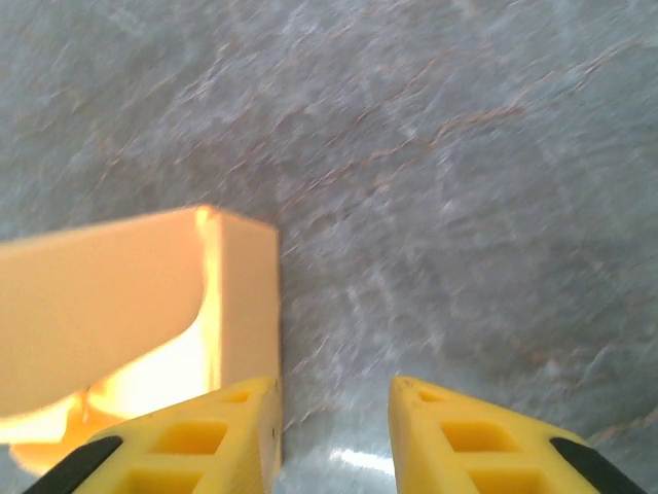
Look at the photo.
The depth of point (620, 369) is 110 mm.
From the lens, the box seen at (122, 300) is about 101 mm away.
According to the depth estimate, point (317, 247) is 165 mm from the camera.
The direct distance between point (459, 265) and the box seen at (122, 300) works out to 102 mm.
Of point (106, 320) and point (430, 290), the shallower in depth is point (106, 320).
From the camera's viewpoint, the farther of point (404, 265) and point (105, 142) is point (105, 142).
